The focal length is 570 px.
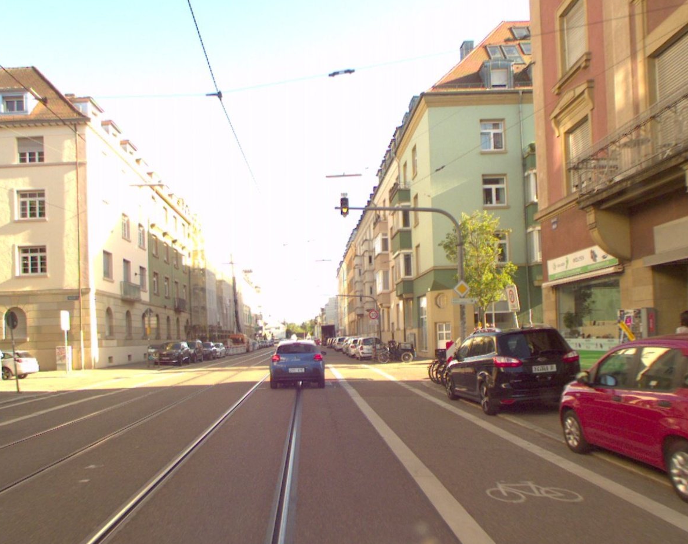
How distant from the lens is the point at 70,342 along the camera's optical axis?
31.7 m

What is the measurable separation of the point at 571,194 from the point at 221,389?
11522 mm

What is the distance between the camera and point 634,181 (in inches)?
456

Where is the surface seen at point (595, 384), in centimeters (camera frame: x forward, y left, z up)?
(720, -305, -139)

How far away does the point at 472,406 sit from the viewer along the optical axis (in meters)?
12.6

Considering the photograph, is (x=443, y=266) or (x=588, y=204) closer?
(x=588, y=204)

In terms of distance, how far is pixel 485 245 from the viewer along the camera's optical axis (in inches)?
1167

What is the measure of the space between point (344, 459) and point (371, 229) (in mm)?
57223

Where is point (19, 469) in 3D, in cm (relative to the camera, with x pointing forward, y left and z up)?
(673, 416, -248)

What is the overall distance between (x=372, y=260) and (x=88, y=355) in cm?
3615

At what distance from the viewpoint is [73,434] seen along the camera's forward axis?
928 cm

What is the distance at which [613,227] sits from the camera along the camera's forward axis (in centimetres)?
1334

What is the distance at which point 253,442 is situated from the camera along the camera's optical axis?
8127 mm

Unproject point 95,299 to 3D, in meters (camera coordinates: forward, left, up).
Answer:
(32.85, 14.89, -1.61)

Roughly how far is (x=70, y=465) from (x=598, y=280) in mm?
13311

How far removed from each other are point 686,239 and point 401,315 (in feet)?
112

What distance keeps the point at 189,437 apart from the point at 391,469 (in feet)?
12.3

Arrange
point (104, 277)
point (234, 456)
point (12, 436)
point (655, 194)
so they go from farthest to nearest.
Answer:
point (104, 277) → point (655, 194) → point (12, 436) → point (234, 456)

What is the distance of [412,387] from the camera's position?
17160 mm

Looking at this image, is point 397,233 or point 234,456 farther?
point 397,233

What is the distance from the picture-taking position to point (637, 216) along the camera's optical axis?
1312 centimetres

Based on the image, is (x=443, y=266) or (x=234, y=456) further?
(x=443, y=266)

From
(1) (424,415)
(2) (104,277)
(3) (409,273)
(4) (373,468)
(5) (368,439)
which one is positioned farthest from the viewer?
(3) (409,273)
